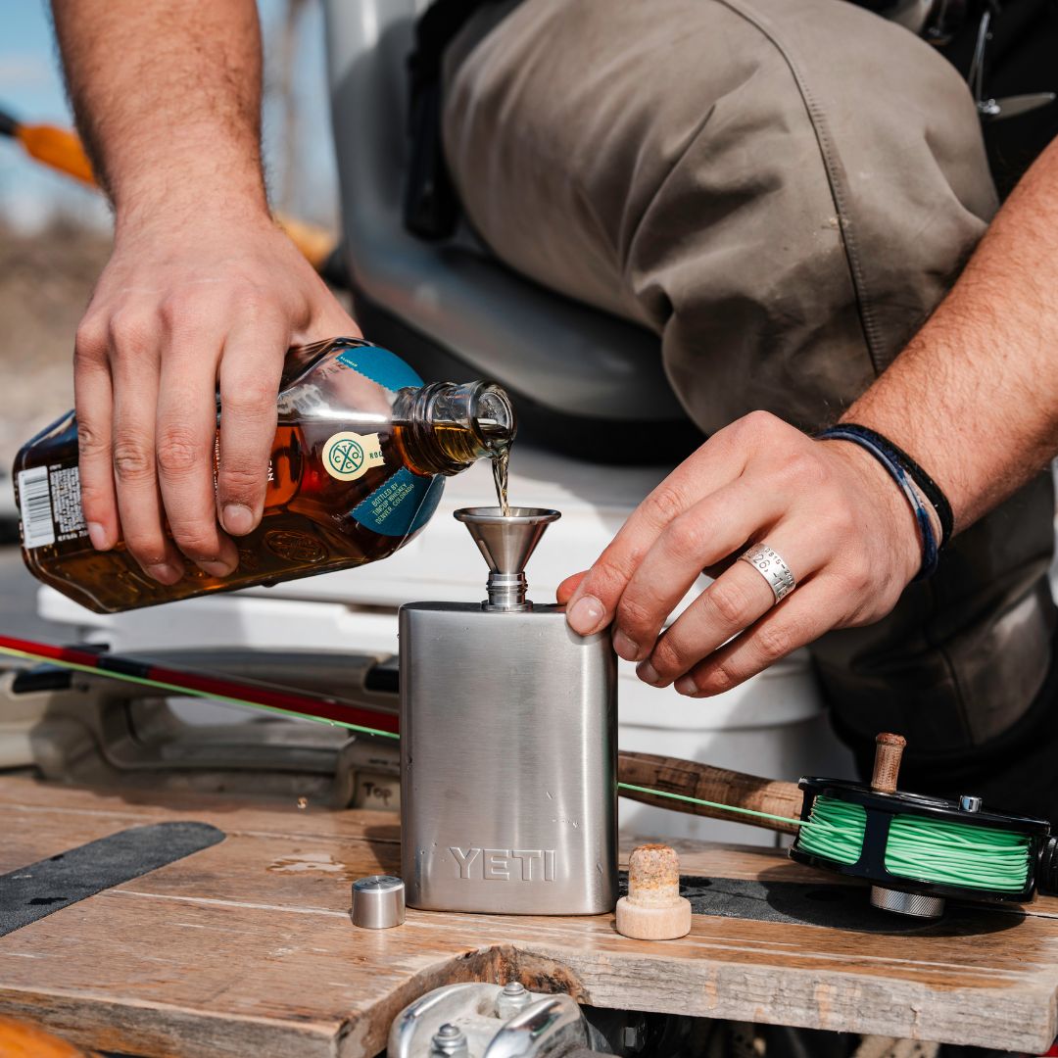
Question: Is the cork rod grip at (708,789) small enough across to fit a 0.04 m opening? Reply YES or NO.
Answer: YES

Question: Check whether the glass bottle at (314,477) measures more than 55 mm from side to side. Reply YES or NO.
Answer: YES

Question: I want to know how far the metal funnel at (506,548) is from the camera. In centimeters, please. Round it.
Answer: 82 cm

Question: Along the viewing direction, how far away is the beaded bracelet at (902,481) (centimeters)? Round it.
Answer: 86 cm

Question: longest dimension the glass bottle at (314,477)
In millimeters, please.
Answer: 229 mm

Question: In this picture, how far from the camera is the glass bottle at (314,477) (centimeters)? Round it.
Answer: 89 cm

